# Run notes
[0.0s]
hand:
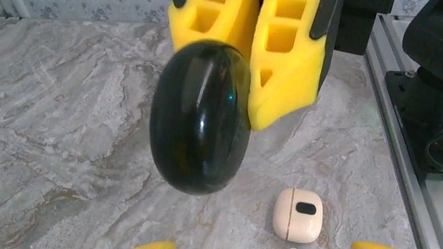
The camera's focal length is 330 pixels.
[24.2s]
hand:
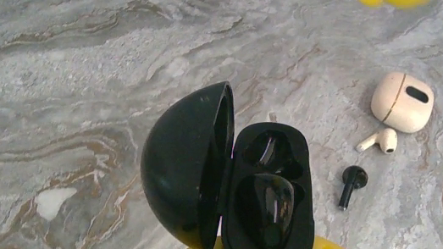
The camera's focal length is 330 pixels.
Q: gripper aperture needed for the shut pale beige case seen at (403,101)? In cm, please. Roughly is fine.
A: 5cm
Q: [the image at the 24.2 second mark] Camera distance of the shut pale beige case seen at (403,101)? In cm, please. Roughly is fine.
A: 25cm
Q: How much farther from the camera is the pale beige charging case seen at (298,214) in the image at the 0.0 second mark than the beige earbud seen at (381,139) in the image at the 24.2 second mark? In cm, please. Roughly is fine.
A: 6cm
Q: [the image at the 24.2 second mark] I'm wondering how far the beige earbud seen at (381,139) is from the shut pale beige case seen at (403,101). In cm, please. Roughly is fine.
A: 3cm
